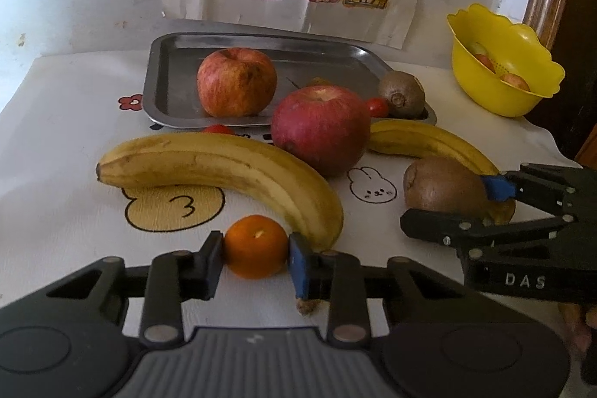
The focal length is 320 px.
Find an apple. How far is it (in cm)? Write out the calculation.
Position in the image: (236, 87)
Endpoints: (196, 83), (276, 81)
Size in pixels = √((276 − 196)² + (83 − 81)²) = 80 px
Physical size ≈ 6.6 cm
Depth = focal length × physical size / size in pixels = 320 × 6.6 / 80 = 26.4 cm
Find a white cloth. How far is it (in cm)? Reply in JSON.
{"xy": [36, 139], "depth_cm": 22.3}
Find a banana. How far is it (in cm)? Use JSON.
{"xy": [222, 174], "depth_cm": 18.9}
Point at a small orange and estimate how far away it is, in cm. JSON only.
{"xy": [256, 246], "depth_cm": 14.0}
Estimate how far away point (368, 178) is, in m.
0.24
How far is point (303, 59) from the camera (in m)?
0.41
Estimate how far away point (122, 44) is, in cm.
37.5
